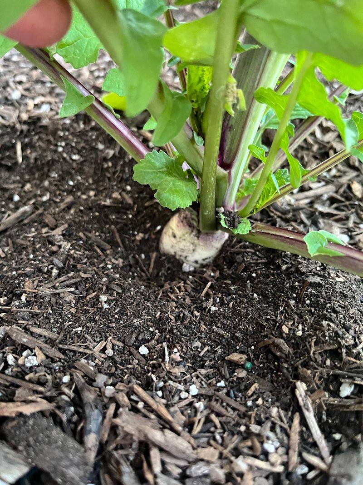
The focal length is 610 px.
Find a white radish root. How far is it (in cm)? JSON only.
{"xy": [190, 239], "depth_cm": 41.5}
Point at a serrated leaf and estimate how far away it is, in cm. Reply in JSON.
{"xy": [140, 58], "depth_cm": 26.1}
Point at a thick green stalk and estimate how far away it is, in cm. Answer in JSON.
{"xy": [248, 119], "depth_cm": 37.0}
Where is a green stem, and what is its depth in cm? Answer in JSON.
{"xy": [277, 137], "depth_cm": 31.8}
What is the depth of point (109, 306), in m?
0.387
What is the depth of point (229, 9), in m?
0.276
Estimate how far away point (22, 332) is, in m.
0.360
